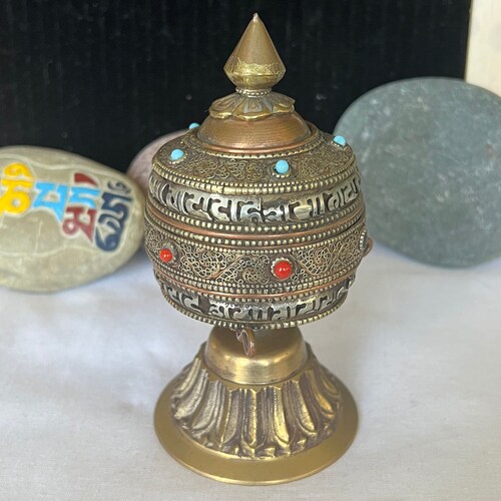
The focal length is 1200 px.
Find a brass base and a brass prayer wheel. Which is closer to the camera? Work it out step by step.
Brass base: pixel (257, 412), depth ≈ 37.7 cm
Brass prayer wheel: pixel (254, 279), depth ≈ 33.6 cm
Compare the depths: 33.6 < 37.7
Answer: brass prayer wheel
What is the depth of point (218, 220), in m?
0.332
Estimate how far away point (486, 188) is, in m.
0.480
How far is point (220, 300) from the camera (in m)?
0.342
